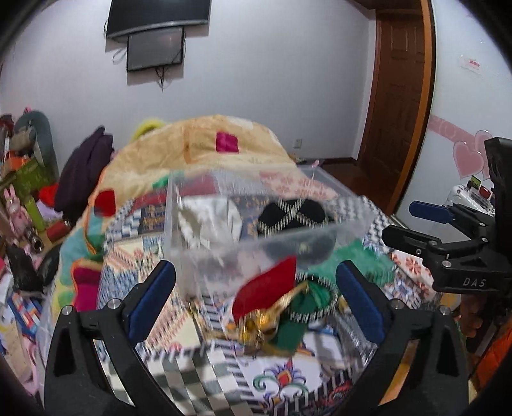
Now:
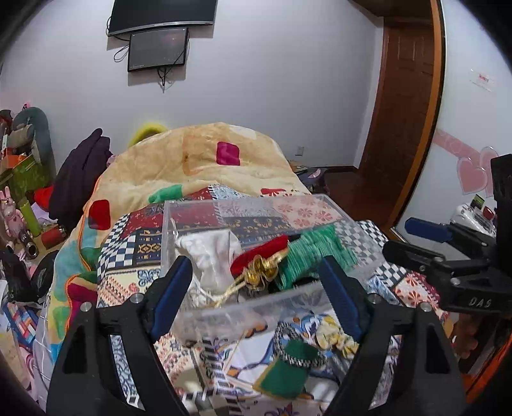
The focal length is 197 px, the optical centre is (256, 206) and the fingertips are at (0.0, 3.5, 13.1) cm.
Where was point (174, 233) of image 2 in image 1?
[177, 200]
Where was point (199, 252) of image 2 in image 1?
[199, 208]
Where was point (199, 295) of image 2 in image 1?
[199, 249]
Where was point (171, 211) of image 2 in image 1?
[174, 182]
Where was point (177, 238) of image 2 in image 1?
[180, 203]
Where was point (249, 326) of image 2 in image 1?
[247, 280]
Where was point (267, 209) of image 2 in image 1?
[265, 189]
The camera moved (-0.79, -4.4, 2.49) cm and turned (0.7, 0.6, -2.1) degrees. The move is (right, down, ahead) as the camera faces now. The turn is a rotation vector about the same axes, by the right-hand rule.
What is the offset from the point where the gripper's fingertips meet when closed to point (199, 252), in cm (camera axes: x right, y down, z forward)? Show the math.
Same point in image 1: (199, 208)
Lens distortion: small
Without the rotation = (199, 208) rotated by (-0.7, -0.6, 2.1) degrees = (197, 208)
Parallax in y = 208 - 252 = -44 px
Pixels from centre = 208 - 206 = 2 px
Depth = (focal length × move down - pixels from centre × move ahead) / parallax = (197 × (-4.4) - 2 × 2.49) / (-44) = (-866.8 - 4.98) / (-44) = -871.78 / (-44) = 19.8 cm
Right of the camera ≈ -6.0 cm
Down from the camera ≈ 4.9 cm
Offset = (right, down, depth) - fingertips = (-6.0, 4.9, 19.8) - (0.0, 3.5, 13.1) = (-6.0, 1.4, 6.7) cm
Between the fingers? no
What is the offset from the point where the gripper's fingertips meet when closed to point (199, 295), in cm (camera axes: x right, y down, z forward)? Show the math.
Same point in image 1: (199, 249)
Lens distortion: too large to triangulate
Depth ≈ 18.0 cm
Right of the camera ≈ -5.8 cm
Down from the camera ≈ 9.1 cm
Offset = (right, down, depth) - fingertips = (-5.8, 9.1, 18.0) - (0.0, 3.5, 13.1) = (-5.8, 5.6, 4.9) cm
Between the fingers? no
